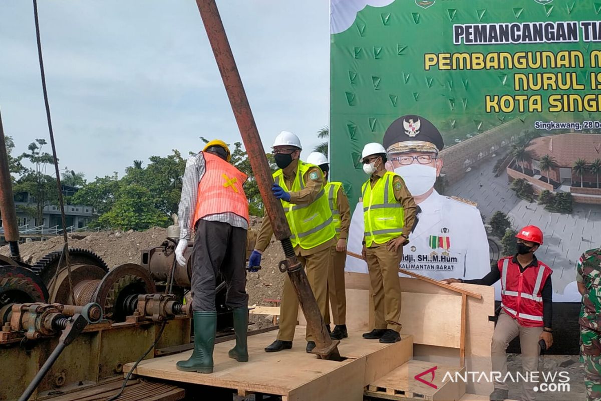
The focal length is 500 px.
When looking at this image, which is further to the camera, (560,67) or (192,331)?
(560,67)

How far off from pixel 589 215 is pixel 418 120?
8.63 feet

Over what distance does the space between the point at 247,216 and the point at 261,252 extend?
0.88 meters

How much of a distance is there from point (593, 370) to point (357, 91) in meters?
4.70

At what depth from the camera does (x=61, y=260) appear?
4.22 metres

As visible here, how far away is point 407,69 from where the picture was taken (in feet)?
23.7

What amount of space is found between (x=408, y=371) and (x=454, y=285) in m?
1.25

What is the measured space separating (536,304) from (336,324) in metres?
1.95

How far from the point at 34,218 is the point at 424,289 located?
135 feet

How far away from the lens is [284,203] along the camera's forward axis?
15.7ft

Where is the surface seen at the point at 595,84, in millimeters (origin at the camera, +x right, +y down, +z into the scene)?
(4086, -1600, 6891)

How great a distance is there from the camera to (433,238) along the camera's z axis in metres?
7.00

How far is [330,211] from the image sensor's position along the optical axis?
476 cm

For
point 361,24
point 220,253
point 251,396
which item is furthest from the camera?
point 361,24

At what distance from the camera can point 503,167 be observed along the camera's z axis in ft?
23.0

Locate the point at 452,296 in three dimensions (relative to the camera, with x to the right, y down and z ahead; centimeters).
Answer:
(165, 105, 540)

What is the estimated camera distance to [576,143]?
6820 mm

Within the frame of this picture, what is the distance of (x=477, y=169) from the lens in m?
7.06

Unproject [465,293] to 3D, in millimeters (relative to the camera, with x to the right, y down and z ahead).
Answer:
(1777, 1000, 5352)

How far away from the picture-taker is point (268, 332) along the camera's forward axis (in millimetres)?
5457

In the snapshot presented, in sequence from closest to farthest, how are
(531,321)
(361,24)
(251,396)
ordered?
1. (531,321)
2. (251,396)
3. (361,24)

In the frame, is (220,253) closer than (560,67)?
Yes

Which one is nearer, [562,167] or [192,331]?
[192,331]
